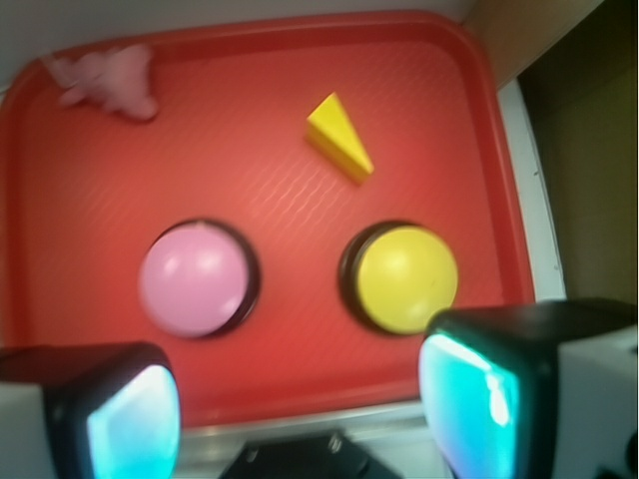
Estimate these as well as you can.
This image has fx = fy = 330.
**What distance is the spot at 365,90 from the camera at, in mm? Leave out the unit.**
273

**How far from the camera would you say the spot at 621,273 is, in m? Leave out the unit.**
0.228

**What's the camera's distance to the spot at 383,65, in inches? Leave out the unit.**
10.8

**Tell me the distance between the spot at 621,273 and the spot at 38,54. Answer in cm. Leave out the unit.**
50.2

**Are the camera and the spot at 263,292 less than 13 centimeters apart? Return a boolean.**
False

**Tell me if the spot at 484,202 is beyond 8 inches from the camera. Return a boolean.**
True

